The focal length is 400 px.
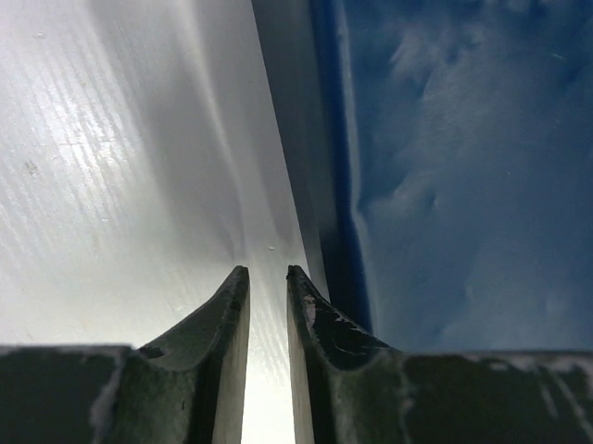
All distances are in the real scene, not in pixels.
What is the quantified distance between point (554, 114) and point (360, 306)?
103mm

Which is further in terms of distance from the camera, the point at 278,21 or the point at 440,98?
the point at 440,98

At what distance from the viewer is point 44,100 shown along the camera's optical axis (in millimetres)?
113

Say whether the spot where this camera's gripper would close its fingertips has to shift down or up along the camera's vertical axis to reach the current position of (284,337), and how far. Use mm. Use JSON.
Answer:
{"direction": "down", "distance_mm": 32}

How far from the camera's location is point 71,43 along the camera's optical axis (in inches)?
4.27

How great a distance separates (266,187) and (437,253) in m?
0.076

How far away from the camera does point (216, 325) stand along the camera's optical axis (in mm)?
89

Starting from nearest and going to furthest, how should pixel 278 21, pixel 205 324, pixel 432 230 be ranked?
pixel 205 324, pixel 278 21, pixel 432 230

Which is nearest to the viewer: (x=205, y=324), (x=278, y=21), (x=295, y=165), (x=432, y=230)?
(x=205, y=324)

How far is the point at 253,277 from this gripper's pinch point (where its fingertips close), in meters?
0.013

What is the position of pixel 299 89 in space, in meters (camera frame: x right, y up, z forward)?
(0.001, 0.042, 0.127)

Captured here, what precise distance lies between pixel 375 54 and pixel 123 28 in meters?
0.076

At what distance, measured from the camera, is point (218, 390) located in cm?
6.6

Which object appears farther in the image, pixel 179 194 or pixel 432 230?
pixel 432 230

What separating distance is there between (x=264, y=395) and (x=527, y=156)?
0.154 meters

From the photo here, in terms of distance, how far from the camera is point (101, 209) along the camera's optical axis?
13.1 cm

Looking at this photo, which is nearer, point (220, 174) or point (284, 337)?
point (220, 174)

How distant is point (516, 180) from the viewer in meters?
0.161

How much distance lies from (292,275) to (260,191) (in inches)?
1.28

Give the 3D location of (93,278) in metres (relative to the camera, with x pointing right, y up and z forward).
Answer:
(-0.074, -0.021, 0.141)

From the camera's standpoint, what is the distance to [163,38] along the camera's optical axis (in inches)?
4.49

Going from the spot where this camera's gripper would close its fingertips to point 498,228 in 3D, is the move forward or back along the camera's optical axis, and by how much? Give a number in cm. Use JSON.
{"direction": "forward", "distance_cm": 1.9}

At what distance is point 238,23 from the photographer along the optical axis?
118mm

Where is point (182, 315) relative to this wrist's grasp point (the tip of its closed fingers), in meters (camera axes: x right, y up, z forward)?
(-0.035, -0.019, 0.010)

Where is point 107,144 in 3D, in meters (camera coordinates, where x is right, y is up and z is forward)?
(-0.060, 0.024, 0.123)

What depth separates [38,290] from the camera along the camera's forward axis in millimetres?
138

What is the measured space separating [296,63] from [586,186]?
131 millimetres
